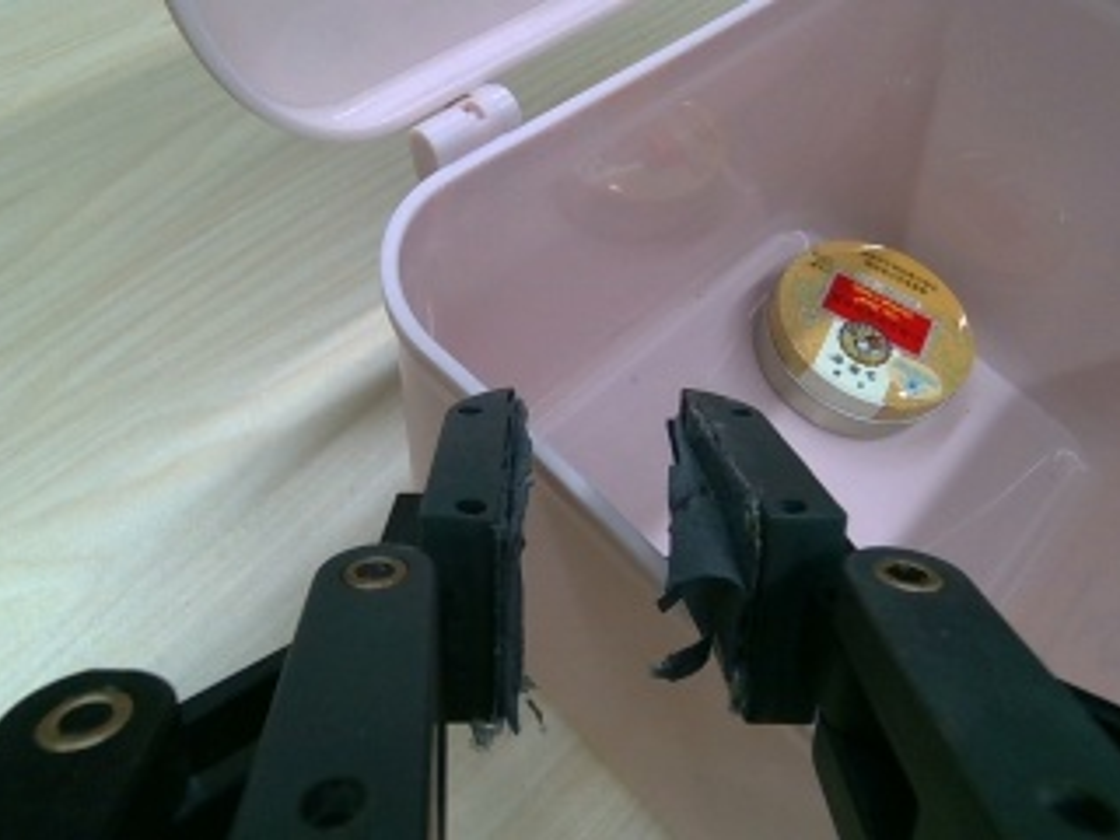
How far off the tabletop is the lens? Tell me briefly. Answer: It's 22.1 centimetres up.
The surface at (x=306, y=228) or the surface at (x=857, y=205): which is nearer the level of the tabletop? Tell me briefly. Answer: It's the surface at (x=306, y=228).
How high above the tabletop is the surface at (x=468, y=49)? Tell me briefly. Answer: Its height is 9.6 centimetres.
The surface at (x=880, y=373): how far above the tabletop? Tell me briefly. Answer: Its height is 2.6 centimetres.
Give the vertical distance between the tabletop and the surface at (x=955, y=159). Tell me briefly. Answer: It's 6.1 centimetres up.
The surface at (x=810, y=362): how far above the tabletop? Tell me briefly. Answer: Its height is 2.5 centimetres.
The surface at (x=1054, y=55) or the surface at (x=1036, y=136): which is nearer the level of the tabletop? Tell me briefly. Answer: The surface at (x=1036, y=136) is lower.
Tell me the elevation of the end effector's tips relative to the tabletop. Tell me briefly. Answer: I'd estimate 12.0 centimetres.
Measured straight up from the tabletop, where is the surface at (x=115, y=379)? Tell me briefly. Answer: Its height is 0.0 centimetres.
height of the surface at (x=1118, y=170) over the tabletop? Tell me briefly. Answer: Its height is 8.6 centimetres.
